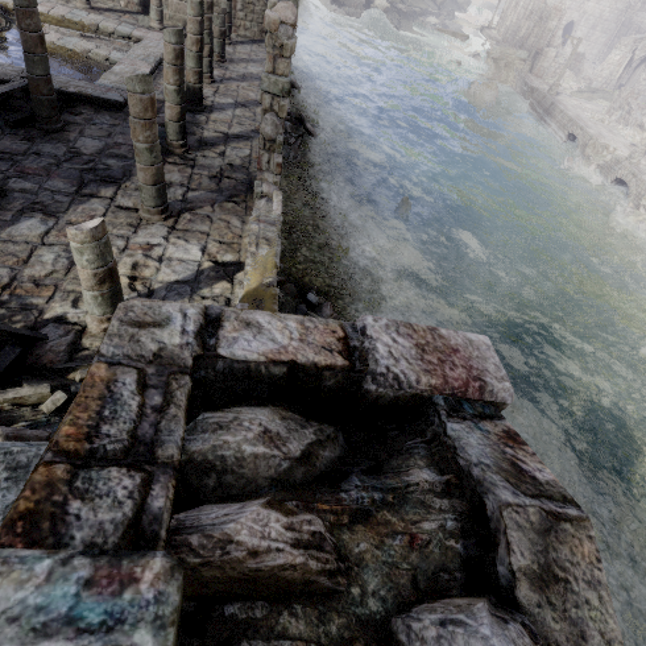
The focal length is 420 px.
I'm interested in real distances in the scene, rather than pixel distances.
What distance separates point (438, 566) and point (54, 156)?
13.9 meters

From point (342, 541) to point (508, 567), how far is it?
0.41 metres

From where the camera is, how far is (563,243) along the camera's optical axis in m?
21.9

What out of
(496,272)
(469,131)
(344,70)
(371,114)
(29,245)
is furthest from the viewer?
(344,70)

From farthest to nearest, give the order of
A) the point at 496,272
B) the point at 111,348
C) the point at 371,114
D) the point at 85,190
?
1. the point at 371,114
2. the point at 496,272
3. the point at 85,190
4. the point at 111,348

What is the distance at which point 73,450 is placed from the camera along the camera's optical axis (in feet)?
3.05

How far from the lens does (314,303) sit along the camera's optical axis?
1240 centimetres

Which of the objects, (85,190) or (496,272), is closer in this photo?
(85,190)

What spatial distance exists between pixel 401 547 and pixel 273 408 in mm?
521

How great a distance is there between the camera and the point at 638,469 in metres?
12.4

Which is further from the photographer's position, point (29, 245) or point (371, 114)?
point (371, 114)

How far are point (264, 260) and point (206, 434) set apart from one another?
7.26 m

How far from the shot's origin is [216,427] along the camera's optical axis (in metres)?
1.17

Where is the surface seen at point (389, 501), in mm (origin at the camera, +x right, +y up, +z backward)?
(182, -480, -1161)

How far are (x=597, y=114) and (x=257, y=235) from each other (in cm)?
4247

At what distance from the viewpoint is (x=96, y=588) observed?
66 cm

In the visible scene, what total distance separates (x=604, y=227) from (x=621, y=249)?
2.34m

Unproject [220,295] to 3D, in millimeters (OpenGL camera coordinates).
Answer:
(-2201, 610, -9198)

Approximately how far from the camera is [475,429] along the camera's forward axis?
132cm

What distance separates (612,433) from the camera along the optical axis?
13.2 metres

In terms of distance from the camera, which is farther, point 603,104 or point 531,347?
point 603,104

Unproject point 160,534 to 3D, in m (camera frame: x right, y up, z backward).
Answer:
(-0.30, -0.39, -0.81)

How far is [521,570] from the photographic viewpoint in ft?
3.30
